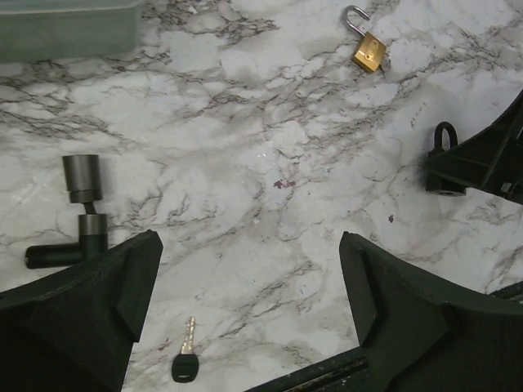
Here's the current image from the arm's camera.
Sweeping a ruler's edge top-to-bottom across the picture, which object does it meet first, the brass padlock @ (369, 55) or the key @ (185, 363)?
The brass padlock
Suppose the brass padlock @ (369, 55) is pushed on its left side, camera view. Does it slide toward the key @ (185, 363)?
No
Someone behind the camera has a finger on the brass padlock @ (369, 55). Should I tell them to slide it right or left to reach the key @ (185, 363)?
Left
